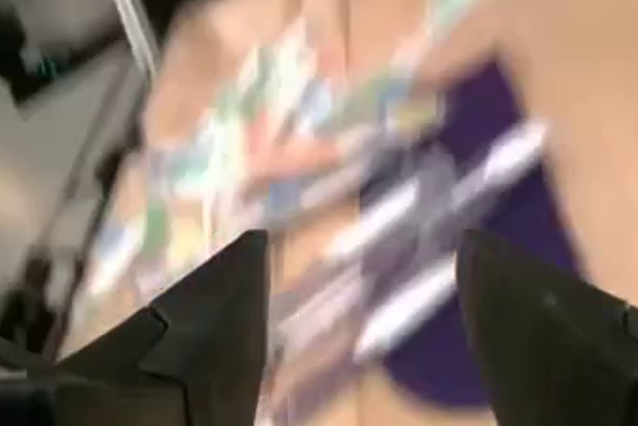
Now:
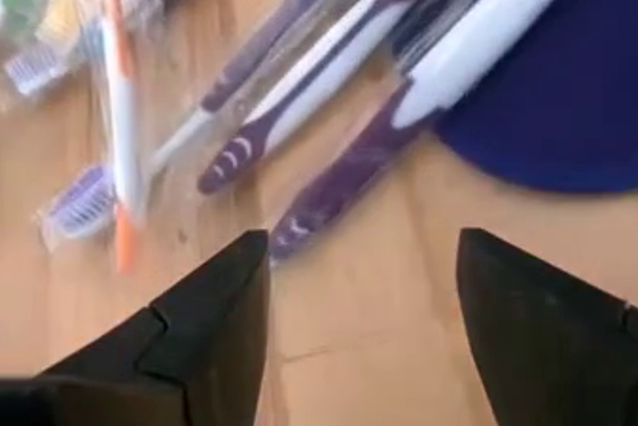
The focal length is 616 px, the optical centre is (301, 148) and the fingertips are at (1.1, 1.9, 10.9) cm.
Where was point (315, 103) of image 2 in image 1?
[315, 337]
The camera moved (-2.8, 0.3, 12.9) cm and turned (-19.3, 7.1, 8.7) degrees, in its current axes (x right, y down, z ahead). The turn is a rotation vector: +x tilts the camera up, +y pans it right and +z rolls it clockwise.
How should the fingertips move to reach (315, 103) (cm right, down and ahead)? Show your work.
Same point in image 1: (315, 337)
Lens distortion: small
With the camera's turn undone = (315, 337) rotated by (19.3, -7.1, -8.7) degrees = (251, 126)
Disparity in x = 251 - 315 = -64 px
Pixels from centre = 251 - 301 = -50 px
Depth = (focal length * move right - pixels from centre * move ahead) / disparity = (616 * (-2.8) - (-50) * 12.9) / (-64) = (-1724.8 - (-645)) / (-64) = -1079.8 / (-64) = 16.9 cm
Right of the camera = (x - centre x) * depth / focal length = (315 - 301) * 16.9 / 616 = 0.4 cm
Down from the camera = (y - centre y) * depth / focal length = (103 - 148) * 16.9 / 616 = -1.2 cm
Offset = (right, down, depth) - fingertips = (0.4, -1.2, 16.9) - (1.1, 1.9, 10.9) = (-0.7, -3.1, 6.0) cm
Would the fingertips close on that exact spot? no
